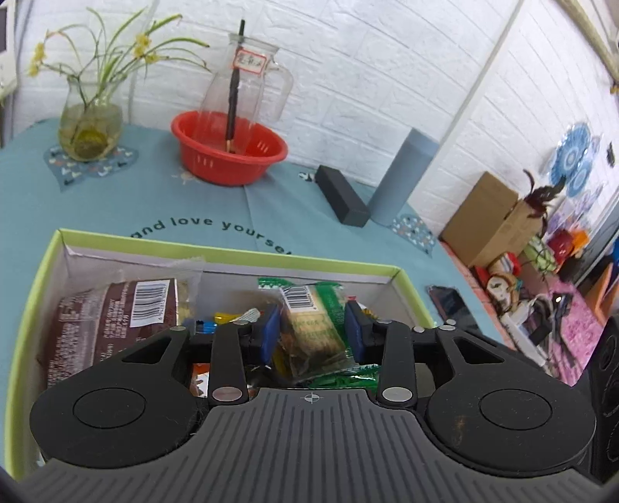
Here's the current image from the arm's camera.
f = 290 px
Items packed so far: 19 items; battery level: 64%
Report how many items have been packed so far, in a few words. 19 items
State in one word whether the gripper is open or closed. Open
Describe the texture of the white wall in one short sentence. The white wall has a brick pattern with visible lines between the bricks.
Estimate the camera's range to the open light-green snack box at column 232, row 254. Its depth is about 187 millimetres.
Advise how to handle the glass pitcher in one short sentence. Grip it gently and keep it upright, since glass can break if it is squeezed or knocked.
What's the distance from my viewpoint to the grey bottle at column 402, row 182? 478 millimetres from the camera.
Depth estimate for the flower vase at column 91, row 132, please. Approximately 290 millimetres.
